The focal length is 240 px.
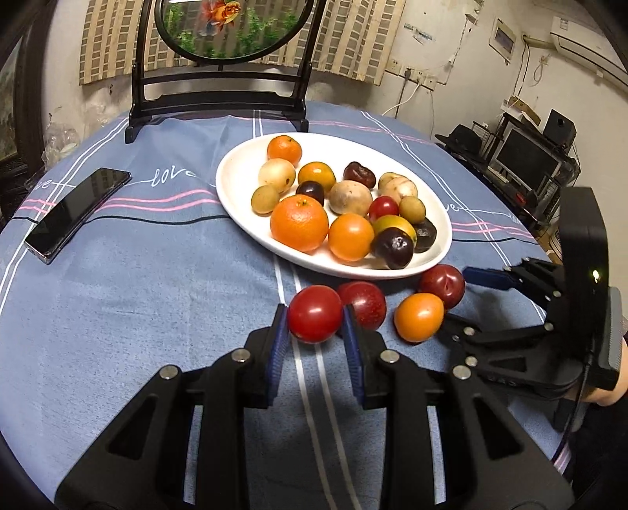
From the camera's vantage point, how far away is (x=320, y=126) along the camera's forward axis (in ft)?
1.501

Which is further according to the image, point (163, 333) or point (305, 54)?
point (305, 54)

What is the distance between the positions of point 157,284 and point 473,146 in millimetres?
1427

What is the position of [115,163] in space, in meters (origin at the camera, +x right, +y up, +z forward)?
(-0.286, 0.123, 0.242)

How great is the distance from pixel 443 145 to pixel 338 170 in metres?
1.315

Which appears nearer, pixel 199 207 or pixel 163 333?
pixel 163 333

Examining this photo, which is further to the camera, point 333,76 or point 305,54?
point 333,76

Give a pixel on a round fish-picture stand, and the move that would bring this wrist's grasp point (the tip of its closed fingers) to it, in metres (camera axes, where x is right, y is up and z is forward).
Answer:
[220, 98], offset (-0.184, 0.331, 0.253)

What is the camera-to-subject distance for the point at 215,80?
81.2 cm

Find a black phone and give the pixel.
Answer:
(75, 214)

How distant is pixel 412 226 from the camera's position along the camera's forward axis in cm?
19.3

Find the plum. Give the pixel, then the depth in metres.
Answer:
(442, 283), 0.168 metres

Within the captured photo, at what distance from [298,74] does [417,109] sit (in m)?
1.012

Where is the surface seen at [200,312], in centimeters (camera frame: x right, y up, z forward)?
(-7.3, -4.2, 14.0)

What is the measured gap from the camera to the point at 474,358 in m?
0.113

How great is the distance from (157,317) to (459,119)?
167.7 centimetres

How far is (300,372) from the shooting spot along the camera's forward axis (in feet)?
0.429

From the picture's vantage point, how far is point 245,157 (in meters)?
0.256

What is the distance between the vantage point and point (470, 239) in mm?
278

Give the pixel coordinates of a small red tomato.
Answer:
[315, 319]

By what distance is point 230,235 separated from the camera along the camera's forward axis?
0.623 feet
